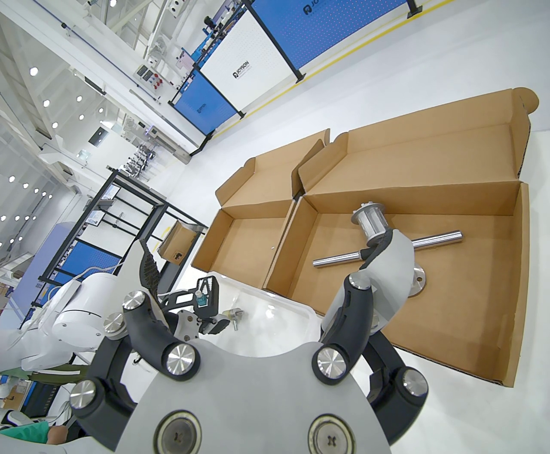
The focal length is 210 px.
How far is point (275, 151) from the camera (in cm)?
69.7
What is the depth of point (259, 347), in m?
0.410
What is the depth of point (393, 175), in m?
0.354
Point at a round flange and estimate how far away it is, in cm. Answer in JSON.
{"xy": [419, 283], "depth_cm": 28.4}
